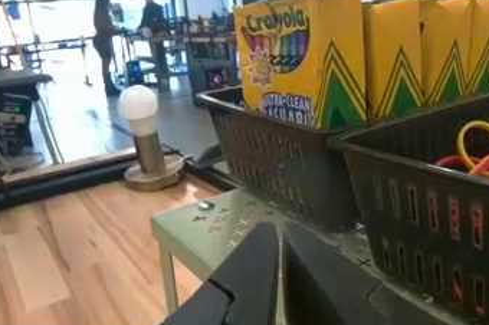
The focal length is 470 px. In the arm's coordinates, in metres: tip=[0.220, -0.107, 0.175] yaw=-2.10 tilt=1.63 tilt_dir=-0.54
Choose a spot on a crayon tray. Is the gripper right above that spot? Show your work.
Crayon tray: at (281, 158)
Going straight down, the gripper lands: below the picture
Gap right in the picture ~ 0.008 m
Gap up in the picture ~ 0.109 m
Picture right, in the arm's axes = (cos(yaw), sin(yaw)) = (cos(-2.10), sin(-2.10)) = (-0.505, -0.863)
Picture up, in the arm's axes = (-sin(yaw), cos(yaw)) = (0.863, -0.505)
Move = gap right * picture right + gap up * picture up = 0.008 * (-0.505, -0.863) + 0.109 * (0.863, -0.505) = (0.090, -0.062) m
Target = tip + move = (0.220, -0.107) + (0.090, -0.062) = (0.310, -0.169) m
Length of the move = sqrt(0.090**2 + (-0.062)**2) = 0.109 m
Lined up (within 0.02 m)? 0.109 >= 0.02, so no
